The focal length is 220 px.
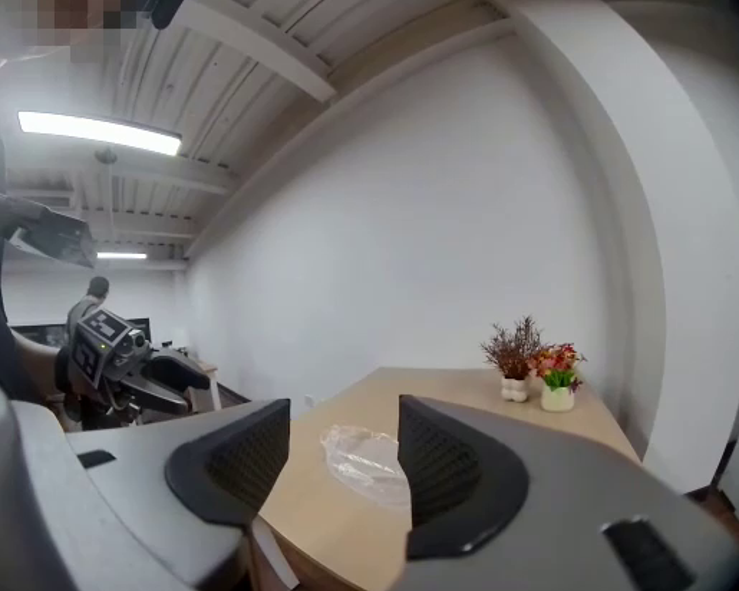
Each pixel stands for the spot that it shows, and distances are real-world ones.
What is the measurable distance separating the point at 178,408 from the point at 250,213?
2428 mm

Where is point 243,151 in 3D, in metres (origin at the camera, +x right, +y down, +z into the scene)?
(-1.425, -1.658, 1.935)

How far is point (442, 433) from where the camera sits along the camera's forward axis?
0.261 ft

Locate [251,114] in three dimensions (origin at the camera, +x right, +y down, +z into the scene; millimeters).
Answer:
(-1085, -1727, 1483)

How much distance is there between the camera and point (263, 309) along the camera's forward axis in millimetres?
2010

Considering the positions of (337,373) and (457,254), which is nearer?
(457,254)

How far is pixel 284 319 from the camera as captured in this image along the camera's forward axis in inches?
71.86

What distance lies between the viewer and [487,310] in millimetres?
1016

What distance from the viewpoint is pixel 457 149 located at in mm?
1021

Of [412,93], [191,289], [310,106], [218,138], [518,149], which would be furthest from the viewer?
[191,289]

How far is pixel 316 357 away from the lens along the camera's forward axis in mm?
1637

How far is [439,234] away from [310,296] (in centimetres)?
104.4

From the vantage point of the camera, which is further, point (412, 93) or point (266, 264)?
point (266, 264)

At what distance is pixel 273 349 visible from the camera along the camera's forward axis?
194.4 centimetres

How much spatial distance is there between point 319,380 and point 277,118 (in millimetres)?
2482

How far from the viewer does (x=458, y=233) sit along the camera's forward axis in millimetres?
1068

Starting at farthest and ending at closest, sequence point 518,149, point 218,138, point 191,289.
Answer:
point 191,289
point 218,138
point 518,149

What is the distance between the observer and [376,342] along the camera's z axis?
1352 millimetres

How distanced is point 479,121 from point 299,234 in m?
1.492

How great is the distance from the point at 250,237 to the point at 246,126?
118.0cm

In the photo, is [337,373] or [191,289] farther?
[191,289]

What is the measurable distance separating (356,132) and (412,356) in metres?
1.571

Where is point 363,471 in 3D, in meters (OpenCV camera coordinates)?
(-0.006, 0.423, 0.445)
